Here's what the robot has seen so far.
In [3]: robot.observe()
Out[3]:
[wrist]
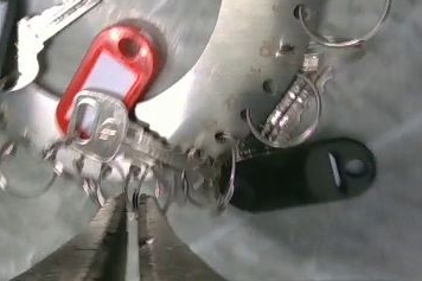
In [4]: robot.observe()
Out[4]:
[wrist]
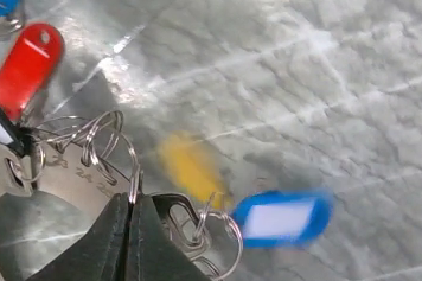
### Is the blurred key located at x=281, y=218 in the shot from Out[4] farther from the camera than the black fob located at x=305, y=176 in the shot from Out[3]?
Yes.

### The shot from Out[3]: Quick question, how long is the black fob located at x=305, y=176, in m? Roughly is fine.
0.04 m.

